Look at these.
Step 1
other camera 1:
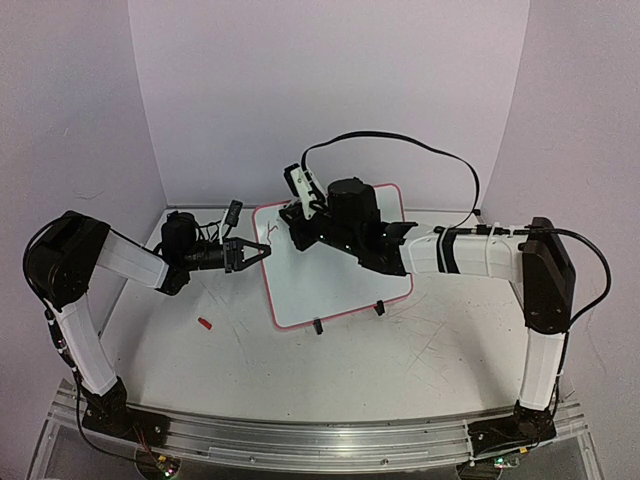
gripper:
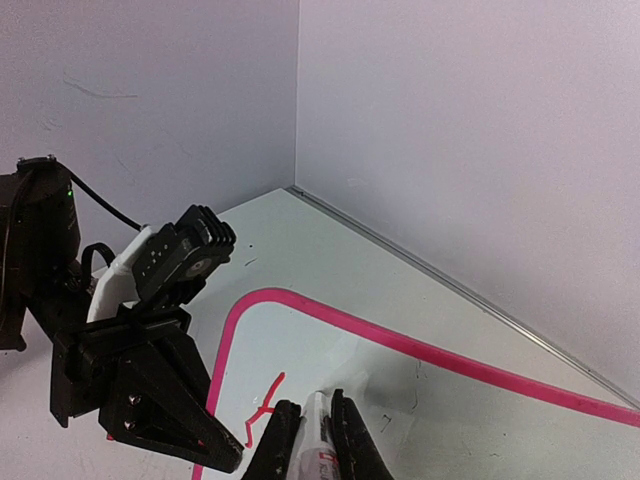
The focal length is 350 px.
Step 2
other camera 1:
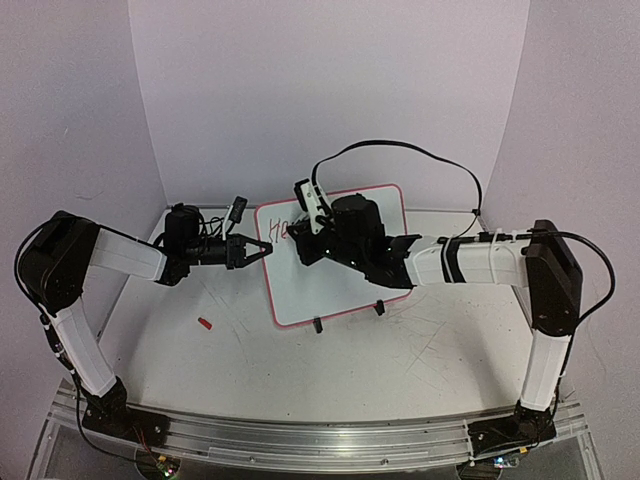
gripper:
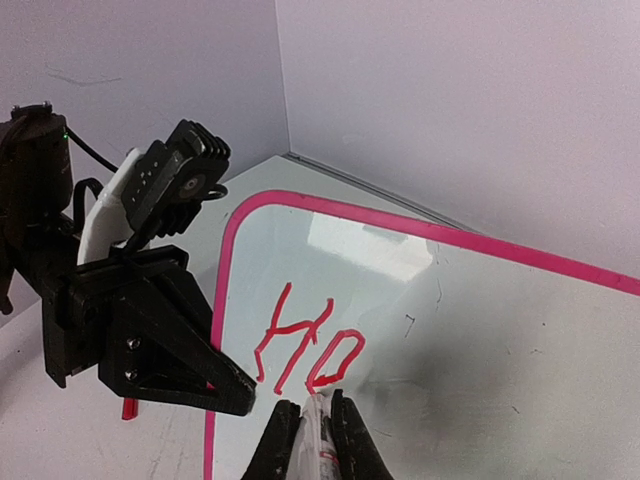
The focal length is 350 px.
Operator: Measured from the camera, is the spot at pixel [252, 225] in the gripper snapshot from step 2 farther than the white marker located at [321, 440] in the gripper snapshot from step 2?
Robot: Yes.
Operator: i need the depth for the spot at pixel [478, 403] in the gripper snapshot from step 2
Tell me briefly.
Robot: 0.113 m, roughly.
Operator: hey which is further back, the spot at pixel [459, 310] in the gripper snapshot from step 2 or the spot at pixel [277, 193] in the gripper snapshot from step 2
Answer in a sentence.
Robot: My answer is the spot at pixel [277, 193] in the gripper snapshot from step 2.
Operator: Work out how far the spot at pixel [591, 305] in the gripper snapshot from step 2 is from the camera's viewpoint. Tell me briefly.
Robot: Somewhere near 0.096 m.
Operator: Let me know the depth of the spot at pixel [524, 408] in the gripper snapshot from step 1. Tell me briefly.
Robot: 0.104 m.
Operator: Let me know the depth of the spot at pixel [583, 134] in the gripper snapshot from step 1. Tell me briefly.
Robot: Roughly 0.307 m from the viewpoint.
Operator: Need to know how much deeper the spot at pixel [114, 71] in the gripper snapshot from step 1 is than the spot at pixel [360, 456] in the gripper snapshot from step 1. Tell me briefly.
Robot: Around 0.331 m, I think.
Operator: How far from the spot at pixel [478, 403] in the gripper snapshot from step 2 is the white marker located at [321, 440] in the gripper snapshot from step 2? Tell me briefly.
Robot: 0.074 m
